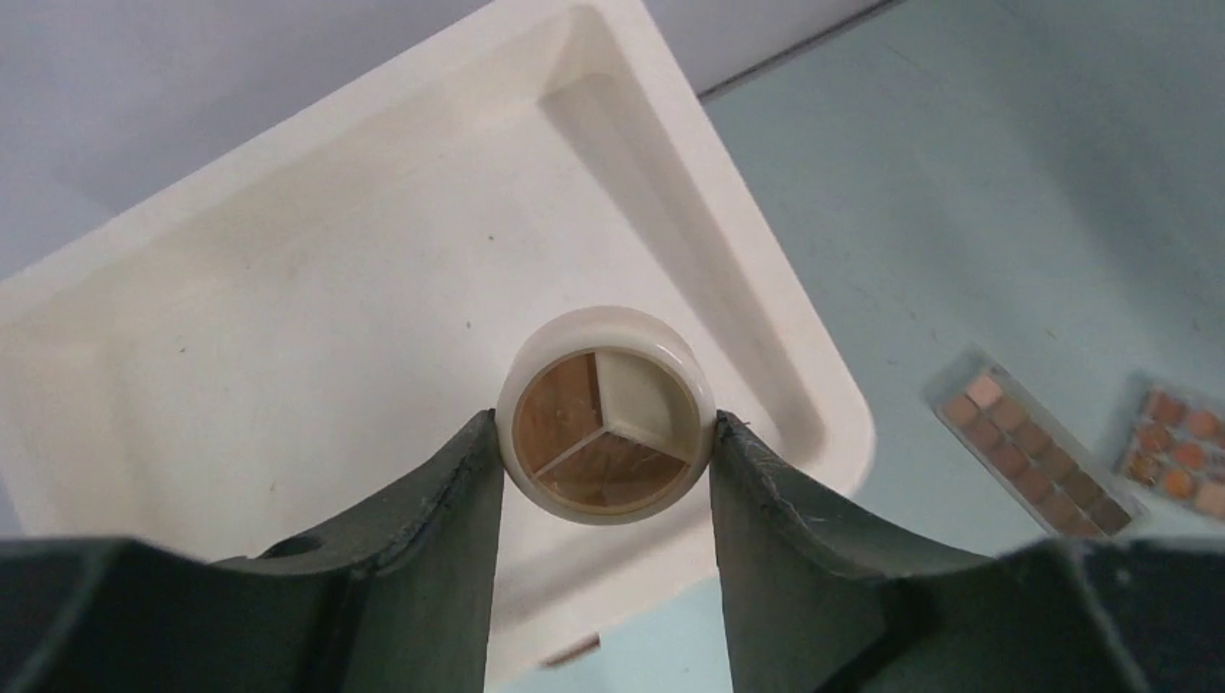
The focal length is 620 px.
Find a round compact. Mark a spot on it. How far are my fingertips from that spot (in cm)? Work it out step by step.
Where the fingertips would meet: pixel (609, 422), depth ≈ 14.9 cm
Round compact: pixel (605, 407), depth ≈ 14.2 cm
Ahead = object depth − fingertip depth = 14.2 − 14.9 = -0.7 cm
Right of the fingertips ≈ -0.1 cm
Down from the fingertips ≈ -0.4 cm
Distance = √(ahead² + right² + down²) = √((-0.7)² + (-0.1)² + (-0.4)²) = 0.8 cm
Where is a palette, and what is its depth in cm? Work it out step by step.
Location: (1010, 432)
Opposite edges: (1007, 489), (1065, 430)
Apparent span = √((1065 − 1007)² + (489 − 430)²) = 83 px
True span ≈ 5.6 cm
Depth = focal length × true span / apparent span = 620 × 5.6 / 83 = 41.8 cm
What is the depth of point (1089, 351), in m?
0.412
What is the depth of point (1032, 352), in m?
0.417
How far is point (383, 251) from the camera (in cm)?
23.6
